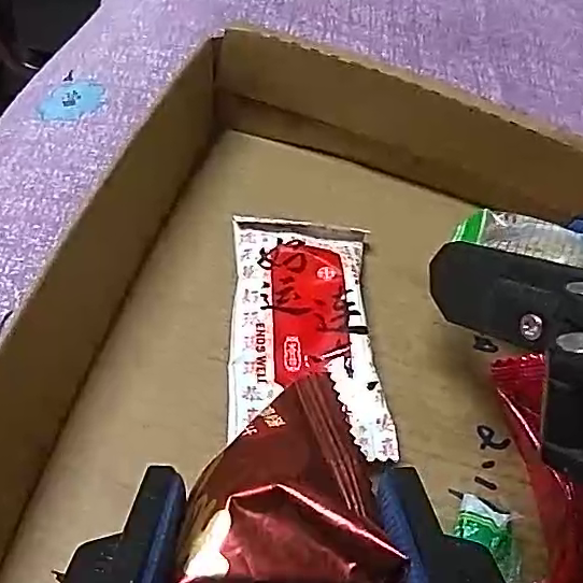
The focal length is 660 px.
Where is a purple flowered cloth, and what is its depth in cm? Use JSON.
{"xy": [557, 33], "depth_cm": 28.2}
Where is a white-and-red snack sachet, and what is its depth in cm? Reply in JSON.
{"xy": [300, 320], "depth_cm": 16.3}
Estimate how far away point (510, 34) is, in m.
0.272
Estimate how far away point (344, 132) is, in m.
0.204
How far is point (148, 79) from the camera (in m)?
0.215
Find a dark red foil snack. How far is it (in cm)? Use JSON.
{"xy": [276, 534], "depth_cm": 9.7}
